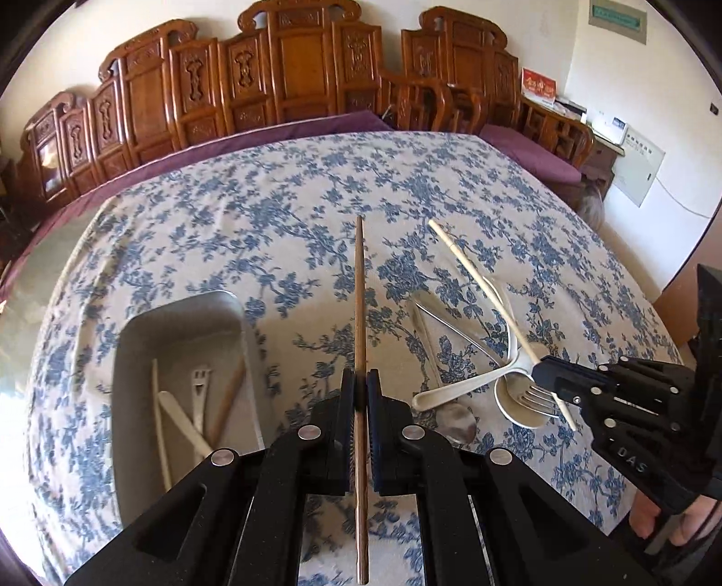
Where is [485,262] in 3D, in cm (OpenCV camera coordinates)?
(14.9, -3.8, 31.1)

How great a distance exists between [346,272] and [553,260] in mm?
284

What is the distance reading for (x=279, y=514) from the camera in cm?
4.6

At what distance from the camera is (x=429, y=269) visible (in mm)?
296

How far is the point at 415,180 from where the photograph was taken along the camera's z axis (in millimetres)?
432

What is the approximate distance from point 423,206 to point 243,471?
1.231 feet

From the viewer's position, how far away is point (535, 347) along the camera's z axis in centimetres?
21.2

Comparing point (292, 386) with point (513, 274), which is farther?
point (513, 274)

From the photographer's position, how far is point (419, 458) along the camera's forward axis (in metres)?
0.071

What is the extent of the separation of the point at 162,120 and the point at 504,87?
67.05 inches

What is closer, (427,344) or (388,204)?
(427,344)

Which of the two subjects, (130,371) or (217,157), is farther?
(217,157)

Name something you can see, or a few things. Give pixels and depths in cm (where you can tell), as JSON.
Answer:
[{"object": "metal tray", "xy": [133, 335], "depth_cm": 18.3}, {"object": "blue floral cloth", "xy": [270, 217], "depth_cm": 35.5}, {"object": "metal fork", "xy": [537, 399], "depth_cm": 19.0}, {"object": "brown wooden chopstick", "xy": [359, 290]}, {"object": "metal spoon", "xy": [457, 420], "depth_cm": 19.5}]

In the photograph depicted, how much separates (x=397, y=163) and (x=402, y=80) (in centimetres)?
63.7

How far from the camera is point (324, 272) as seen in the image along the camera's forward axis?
290mm

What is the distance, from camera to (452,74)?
3.349ft

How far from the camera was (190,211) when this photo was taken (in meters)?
0.376

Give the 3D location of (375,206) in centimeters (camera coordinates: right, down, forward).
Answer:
(2.0, -11.8, 37.2)
